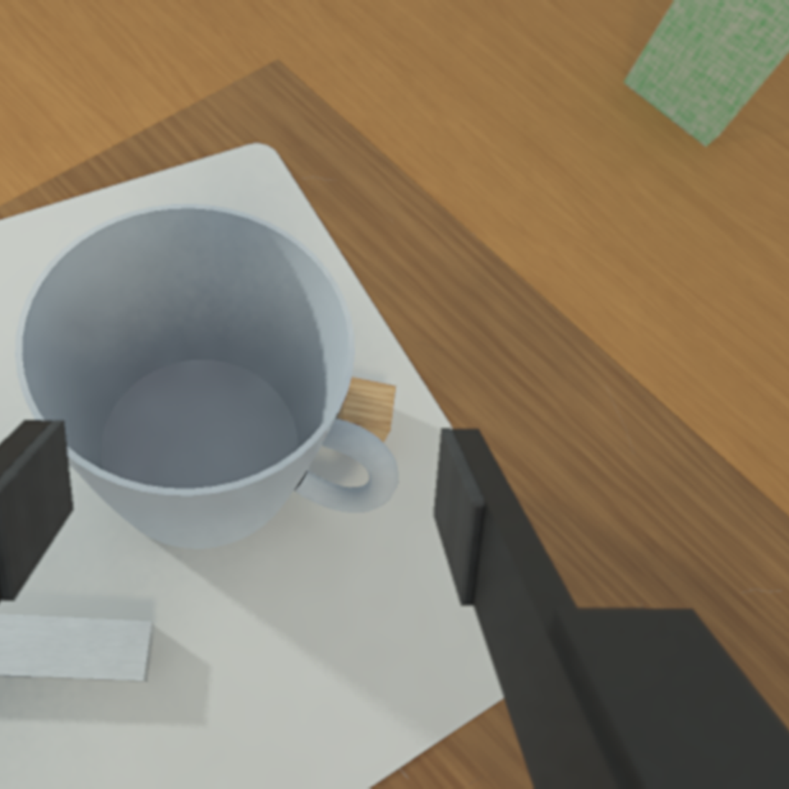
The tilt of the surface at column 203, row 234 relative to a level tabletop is 88 deg.
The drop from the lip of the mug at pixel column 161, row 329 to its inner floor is 9 centimetres.
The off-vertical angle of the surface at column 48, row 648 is 90 deg.
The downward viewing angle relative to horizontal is 62 deg.
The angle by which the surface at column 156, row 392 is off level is 0 deg.
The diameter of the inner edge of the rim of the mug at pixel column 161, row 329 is 10 centimetres.
